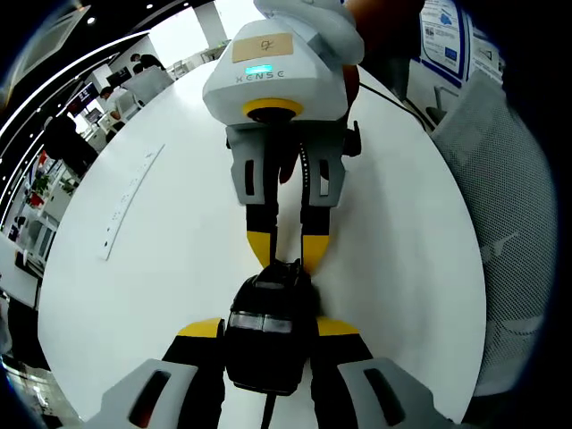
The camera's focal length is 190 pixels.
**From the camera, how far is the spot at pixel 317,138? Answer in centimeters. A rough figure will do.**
~12 centimeters

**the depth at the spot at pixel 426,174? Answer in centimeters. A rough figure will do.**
~20 centimeters

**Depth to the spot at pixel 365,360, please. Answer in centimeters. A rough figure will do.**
~6 centimeters

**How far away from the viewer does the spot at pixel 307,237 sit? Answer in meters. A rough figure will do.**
~0.15 meters

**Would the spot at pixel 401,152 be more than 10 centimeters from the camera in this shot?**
Yes

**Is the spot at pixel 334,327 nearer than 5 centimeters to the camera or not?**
No

